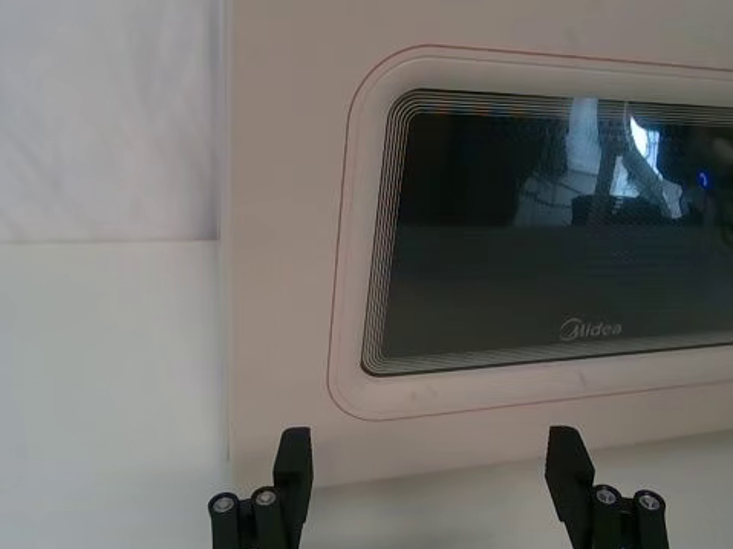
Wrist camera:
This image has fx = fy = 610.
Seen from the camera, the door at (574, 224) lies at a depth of 249 mm.
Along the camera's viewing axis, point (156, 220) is 509 mm out.
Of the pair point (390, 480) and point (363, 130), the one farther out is point (390, 480).
